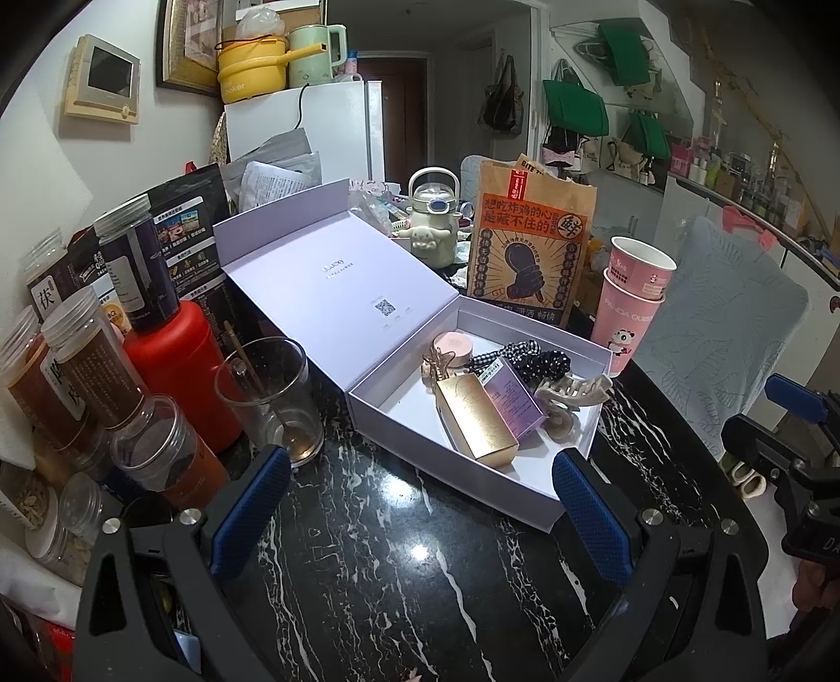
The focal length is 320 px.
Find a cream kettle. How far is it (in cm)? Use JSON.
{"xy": [433, 214], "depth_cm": 54.1}
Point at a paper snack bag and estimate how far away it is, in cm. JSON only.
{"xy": [532, 221], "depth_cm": 36.3}
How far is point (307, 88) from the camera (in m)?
0.70
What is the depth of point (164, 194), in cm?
24.7
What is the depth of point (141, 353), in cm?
20.5
